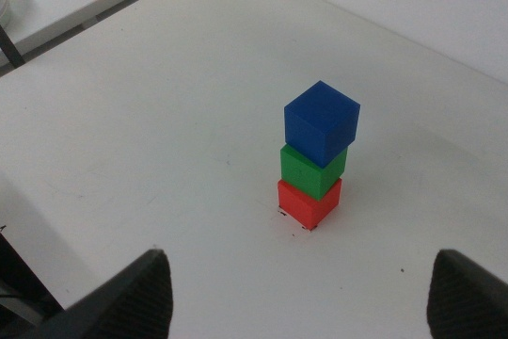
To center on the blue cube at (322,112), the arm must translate right.
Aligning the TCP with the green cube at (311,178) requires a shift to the right.
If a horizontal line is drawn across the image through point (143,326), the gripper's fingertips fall above it.
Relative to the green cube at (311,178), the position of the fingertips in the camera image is lower.
